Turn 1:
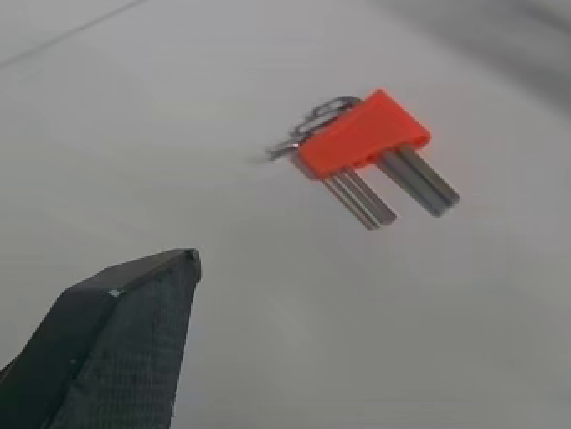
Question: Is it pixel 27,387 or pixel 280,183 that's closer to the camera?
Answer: pixel 27,387

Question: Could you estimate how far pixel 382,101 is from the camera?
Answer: approximately 255 mm

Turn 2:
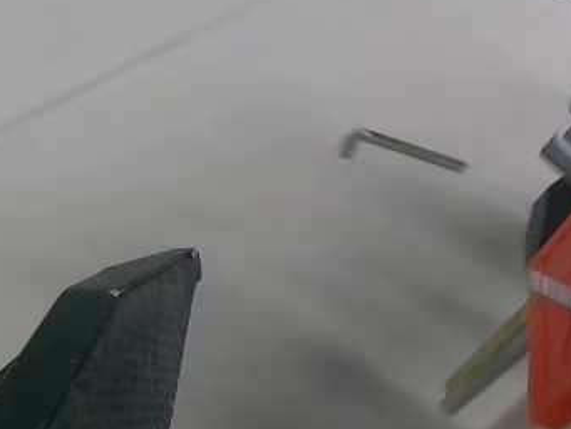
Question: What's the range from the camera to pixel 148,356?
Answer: approximately 82 mm

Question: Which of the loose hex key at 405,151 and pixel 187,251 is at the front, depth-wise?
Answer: pixel 187,251

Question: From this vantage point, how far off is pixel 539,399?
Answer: approximately 88 mm

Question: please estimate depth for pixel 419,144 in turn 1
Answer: approximately 248 mm

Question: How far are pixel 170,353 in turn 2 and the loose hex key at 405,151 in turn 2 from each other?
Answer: approximately 273 mm

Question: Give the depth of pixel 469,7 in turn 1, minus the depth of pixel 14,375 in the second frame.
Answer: 249 mm

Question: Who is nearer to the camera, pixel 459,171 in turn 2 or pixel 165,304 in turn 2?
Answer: pixel 165,304 in turn 2

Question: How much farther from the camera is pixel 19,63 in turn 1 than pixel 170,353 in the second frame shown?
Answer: 183 mm

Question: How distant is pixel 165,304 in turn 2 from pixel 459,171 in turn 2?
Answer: approximately 282 mm

